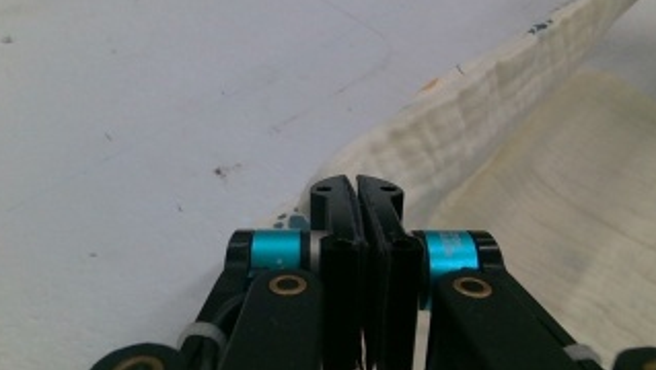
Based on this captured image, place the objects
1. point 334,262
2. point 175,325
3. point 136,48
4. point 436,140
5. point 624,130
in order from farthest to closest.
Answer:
1. point 624,130
2. point 136,48
3. point 436,140
4. point 175,325
5. point 334,262

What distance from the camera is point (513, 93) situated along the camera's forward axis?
206 mm

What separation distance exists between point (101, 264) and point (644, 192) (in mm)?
280

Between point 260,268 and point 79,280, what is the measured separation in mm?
114

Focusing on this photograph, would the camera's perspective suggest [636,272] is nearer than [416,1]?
Yes

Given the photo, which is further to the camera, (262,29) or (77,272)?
(262,29)

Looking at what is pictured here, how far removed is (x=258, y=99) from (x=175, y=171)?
0.068 meters

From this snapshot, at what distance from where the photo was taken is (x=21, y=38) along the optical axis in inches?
9.85

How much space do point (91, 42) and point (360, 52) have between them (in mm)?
167

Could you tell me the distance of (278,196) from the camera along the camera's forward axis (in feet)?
0.679

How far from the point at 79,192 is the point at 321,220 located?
0.138 m

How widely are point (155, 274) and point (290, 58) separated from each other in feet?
0.542

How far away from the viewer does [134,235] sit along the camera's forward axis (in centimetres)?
18.0

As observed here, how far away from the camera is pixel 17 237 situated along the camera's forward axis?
0.170 metres

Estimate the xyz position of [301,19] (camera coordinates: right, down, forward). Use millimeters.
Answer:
(-19, -116, 315)

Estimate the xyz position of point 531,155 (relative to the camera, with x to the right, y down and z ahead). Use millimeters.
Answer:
(116, -17, 259)

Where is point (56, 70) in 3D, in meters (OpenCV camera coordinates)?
(-0.148, -0.062, 0.237)

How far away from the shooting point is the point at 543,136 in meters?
0.273

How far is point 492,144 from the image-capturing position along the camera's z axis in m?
0.203

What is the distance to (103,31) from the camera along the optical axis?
10.49 inches

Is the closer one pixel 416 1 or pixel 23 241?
pixel 23 241

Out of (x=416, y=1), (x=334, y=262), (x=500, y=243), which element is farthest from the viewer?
(x=416, y=1)

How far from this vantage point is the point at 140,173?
20.1 centimetres
